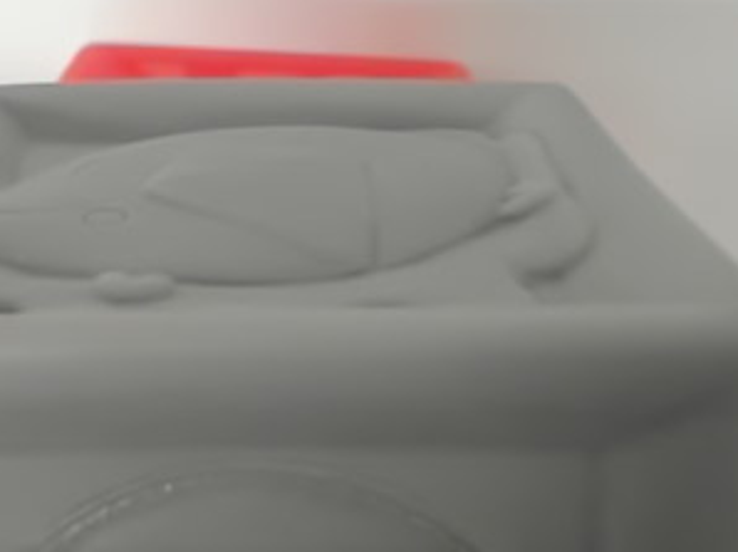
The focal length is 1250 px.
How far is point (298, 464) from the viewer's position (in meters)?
0.077

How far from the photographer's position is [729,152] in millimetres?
183

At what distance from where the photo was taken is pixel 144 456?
0.075 m

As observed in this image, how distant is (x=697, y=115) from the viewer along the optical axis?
0.594 feet

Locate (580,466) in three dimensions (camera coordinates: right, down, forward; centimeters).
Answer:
(1.3, 1.2, 8.0)

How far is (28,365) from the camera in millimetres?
73

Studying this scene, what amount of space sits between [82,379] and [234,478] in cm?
1.1

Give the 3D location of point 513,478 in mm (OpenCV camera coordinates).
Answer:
(9, 12, 79)

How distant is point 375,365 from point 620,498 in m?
0.019

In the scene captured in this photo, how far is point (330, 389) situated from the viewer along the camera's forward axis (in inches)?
2.95

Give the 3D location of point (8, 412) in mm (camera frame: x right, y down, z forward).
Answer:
(-21, 8, 74)

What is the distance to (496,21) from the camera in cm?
17.4

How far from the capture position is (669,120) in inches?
7.13

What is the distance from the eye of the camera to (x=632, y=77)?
178 mm
